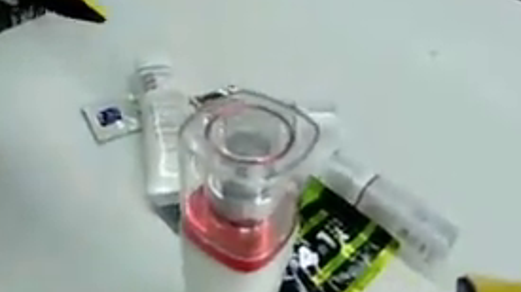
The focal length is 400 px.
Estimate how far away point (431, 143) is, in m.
0.362
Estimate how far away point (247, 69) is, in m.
0.456
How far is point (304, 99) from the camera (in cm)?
41.2
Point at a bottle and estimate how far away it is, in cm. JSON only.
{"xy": [247, 145], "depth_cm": 12.1}
